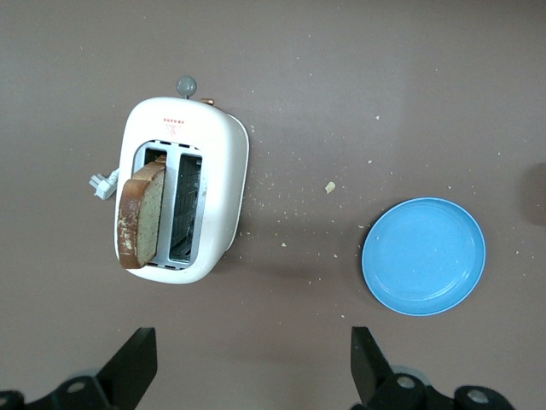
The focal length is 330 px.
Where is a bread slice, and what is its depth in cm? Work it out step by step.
Location: (139, 213)
Edge pixels: (133, 268), (144, 165)
Size in the image = √((144 − 133)² + (268 − 165)²) = 104 px
Physical size ≈ 10.9 cm
Distance from the camera = focal length × physical size / size in the image = 330 × 10.9 / 104 = 34.6 cm
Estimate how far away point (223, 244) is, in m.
0.439
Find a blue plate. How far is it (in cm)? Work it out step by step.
Location: (423, 255)
Edge pixels: (363, 256), (485, 256)
Size in the image = 485 − 363 = 122 px
Physical size ≈ 19.4 cm
Distance from the camera = focal length × physical size / size in the image = 330 × 19.4 / 122 = 52.5 cm
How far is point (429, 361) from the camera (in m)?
0.583
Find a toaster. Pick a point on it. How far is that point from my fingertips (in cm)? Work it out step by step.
Where the fingertips would meet: pixel (255, 333), depth ≈ 16.4 cm
Toaster: pixel (198, 141), depth ≈ 37.1 cm
Forward = object depth − fingertip depth = 37.1 − 16.4 = 20.7 cm
Right of the fingertips ≈ -7.7 cm
Down from the fingertips ≈ -13.8 cm
Total distance = √(forward² + right² + down²) = √(20.7² + (-7.7)² + (-13.8)²) = 26.0 cm
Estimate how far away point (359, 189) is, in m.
0.535
